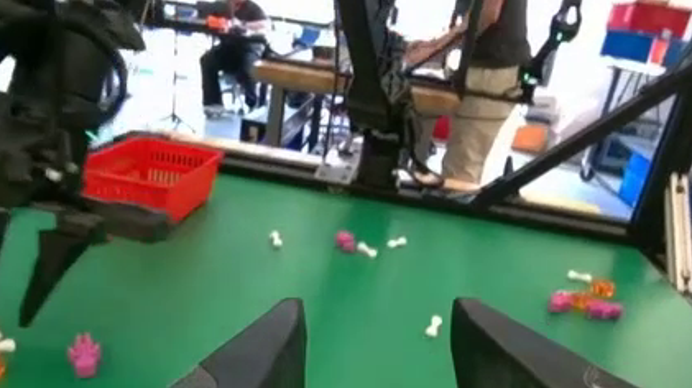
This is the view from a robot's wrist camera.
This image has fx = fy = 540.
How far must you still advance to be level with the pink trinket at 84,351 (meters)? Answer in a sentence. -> The approach depth from the fingertips to the pink trinket at 84,351 is about 0.194 meters.
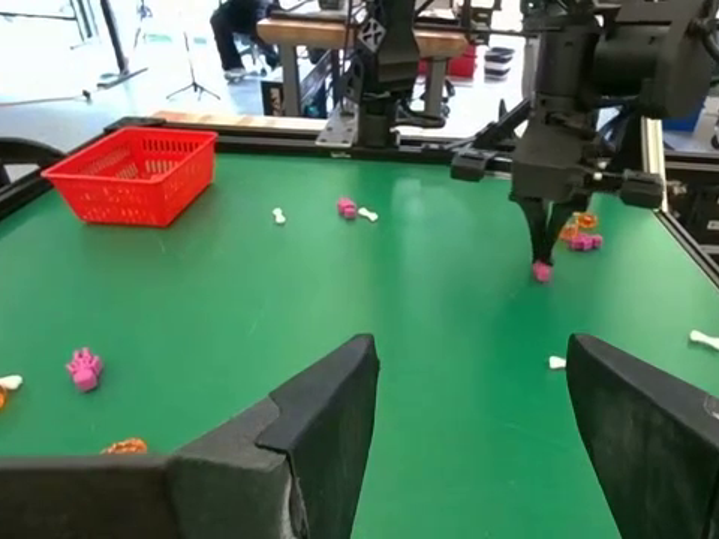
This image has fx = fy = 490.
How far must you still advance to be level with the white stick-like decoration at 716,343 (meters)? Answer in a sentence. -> The approach depth from the fingertips to the white stick-like decoration at 716,343 is about 0.253 meters.
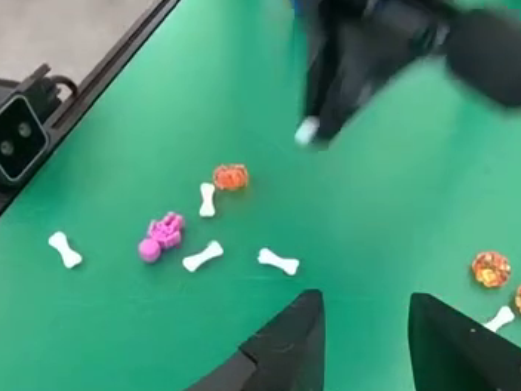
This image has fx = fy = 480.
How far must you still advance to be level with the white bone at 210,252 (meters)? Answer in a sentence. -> The approach depth from the fingertips to the white bone at 210,252 is about 0.183 meters.
